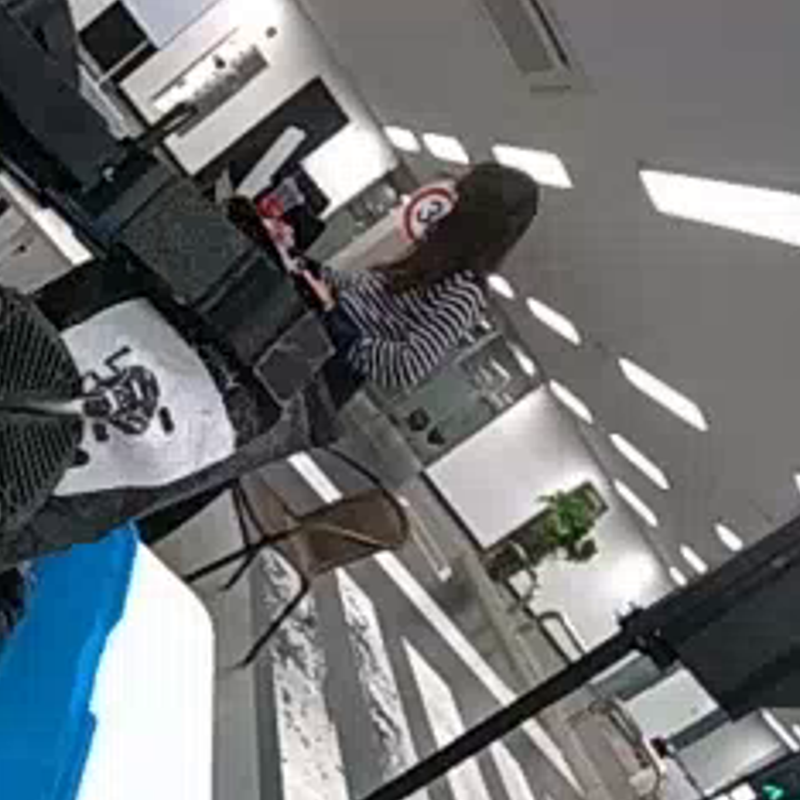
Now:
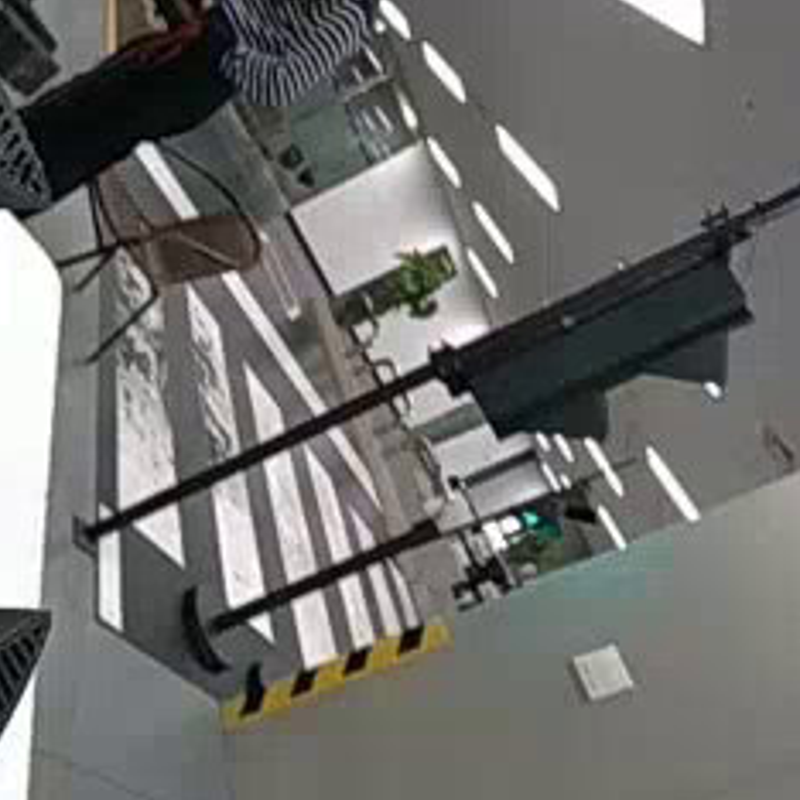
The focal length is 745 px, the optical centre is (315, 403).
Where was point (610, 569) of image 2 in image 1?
out of view
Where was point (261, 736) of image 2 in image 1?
out of view
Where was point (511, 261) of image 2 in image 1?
[665, 487]
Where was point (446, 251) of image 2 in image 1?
[591, 486]
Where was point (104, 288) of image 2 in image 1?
[254, 584]
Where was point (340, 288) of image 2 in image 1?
[487, 540]
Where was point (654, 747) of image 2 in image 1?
out of view
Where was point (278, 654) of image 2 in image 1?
out of view
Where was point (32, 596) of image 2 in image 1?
out of view
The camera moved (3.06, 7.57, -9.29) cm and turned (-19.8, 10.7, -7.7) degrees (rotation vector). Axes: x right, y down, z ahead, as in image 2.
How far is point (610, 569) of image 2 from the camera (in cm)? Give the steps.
Match in image 1: out of view, so can't triangulate
Estimated depth ≈ 221.8 cm
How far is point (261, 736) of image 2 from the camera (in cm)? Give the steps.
Match in image 1: out of view, so can't triangulate
Estimated depth ≈ 234.9 cm
